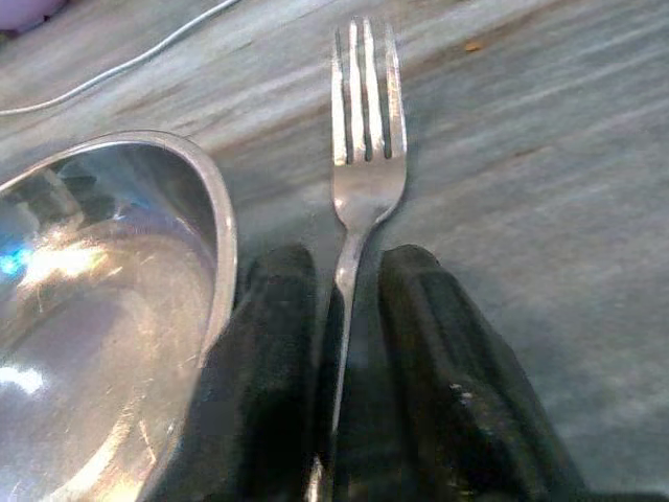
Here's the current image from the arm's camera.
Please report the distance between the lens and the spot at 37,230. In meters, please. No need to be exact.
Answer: ~0.16 meters
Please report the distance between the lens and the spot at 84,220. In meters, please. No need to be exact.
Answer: ~0.16 meters
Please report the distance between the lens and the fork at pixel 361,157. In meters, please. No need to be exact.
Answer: ~0.13 meters
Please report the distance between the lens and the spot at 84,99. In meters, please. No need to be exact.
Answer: ~0.26 meters
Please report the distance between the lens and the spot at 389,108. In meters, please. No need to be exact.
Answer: ~0.13 meters
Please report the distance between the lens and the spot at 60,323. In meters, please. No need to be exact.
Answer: ~0.15 meters
